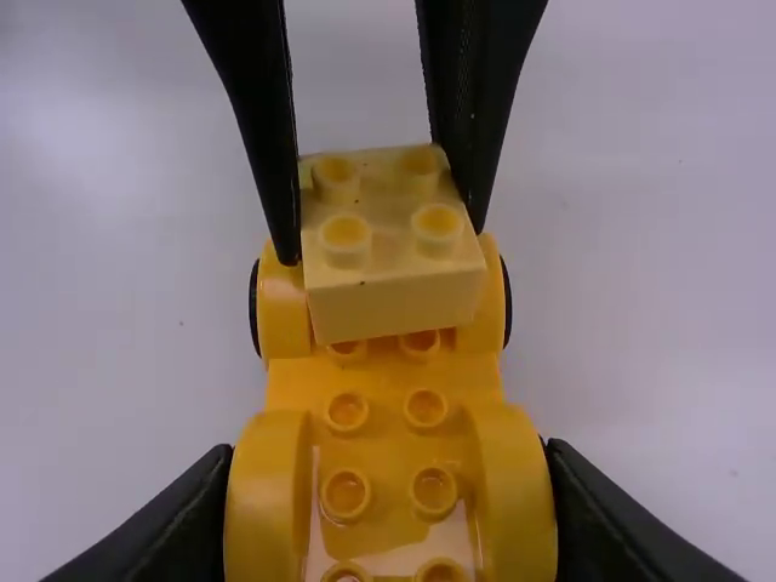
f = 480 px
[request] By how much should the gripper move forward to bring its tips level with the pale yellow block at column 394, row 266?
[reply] 0.011 meters more.
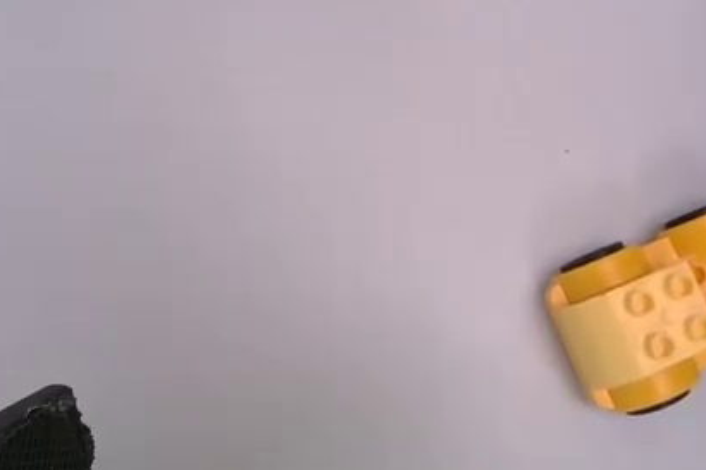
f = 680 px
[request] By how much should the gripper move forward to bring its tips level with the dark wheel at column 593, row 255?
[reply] 0.156 meters more.
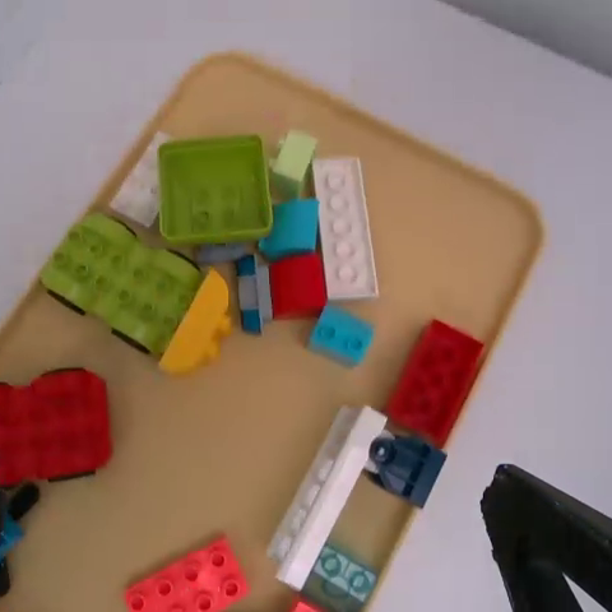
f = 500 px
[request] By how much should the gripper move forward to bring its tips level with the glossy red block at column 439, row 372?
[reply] 0.169 meters more.
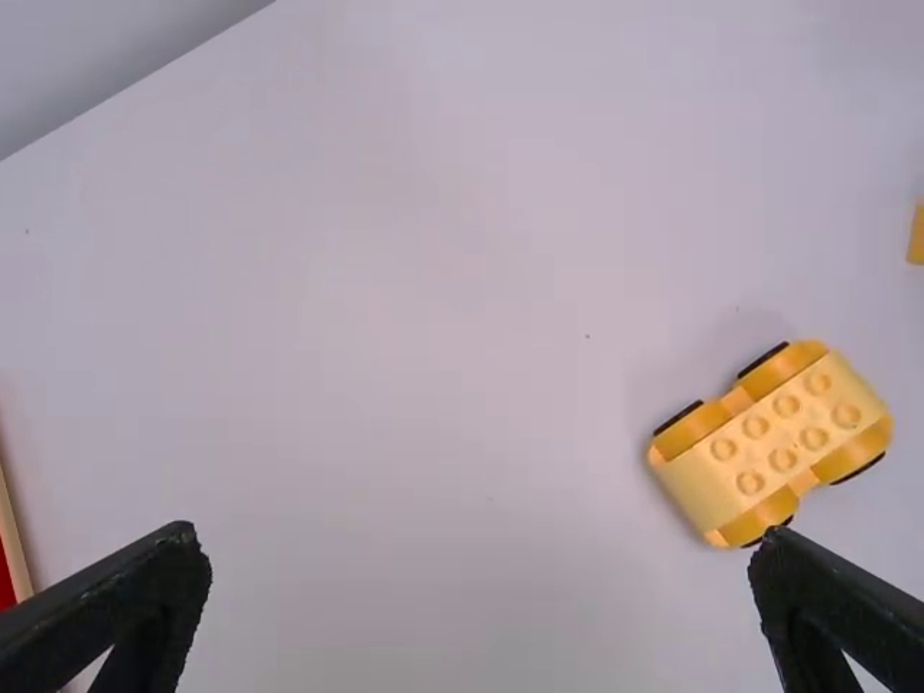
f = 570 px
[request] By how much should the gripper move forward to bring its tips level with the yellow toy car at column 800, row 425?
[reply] 0.119 meters more.
